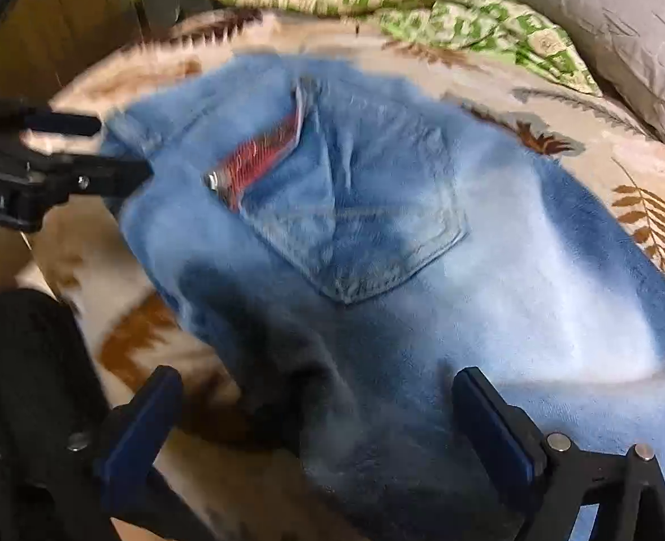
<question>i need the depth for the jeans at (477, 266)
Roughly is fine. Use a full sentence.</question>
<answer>In camera coordinates, the jeans at (477, 266) have a depth of 144 mm.</answer>
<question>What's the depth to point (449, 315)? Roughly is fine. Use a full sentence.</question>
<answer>The camera is separated from point (449, 315) by 139 mm.</answer>
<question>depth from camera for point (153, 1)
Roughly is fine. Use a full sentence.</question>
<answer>The distance between the camera and point (153, 1) comes out to 655 mm.</answer>
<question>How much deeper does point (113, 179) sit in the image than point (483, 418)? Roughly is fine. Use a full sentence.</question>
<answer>The front-to-back separation from point (483, 418) back to point (113, 179) is 34 mm.</answer>
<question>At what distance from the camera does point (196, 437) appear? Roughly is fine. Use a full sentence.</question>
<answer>The camera sees point (196, 437) at a depth of 144 mm.</answer>
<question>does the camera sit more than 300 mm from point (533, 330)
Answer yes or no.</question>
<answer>no</answer>
